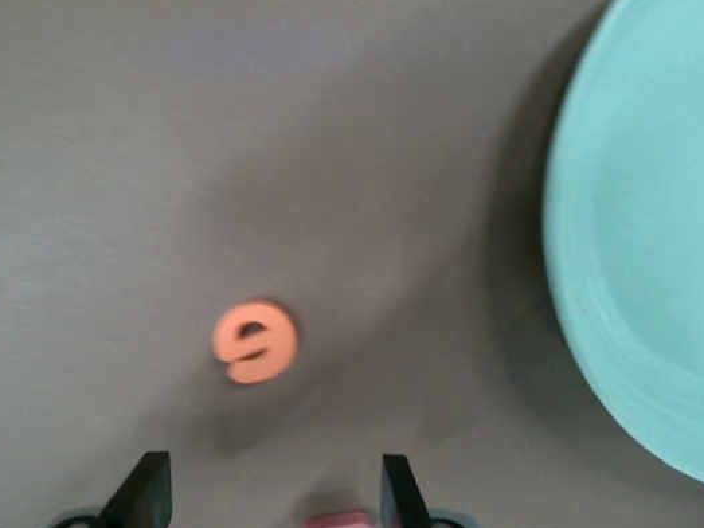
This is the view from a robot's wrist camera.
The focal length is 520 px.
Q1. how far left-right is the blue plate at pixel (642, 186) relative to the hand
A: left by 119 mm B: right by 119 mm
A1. B

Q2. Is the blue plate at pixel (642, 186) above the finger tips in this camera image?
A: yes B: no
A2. A

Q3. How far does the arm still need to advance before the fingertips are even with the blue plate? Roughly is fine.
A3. 15 mm.

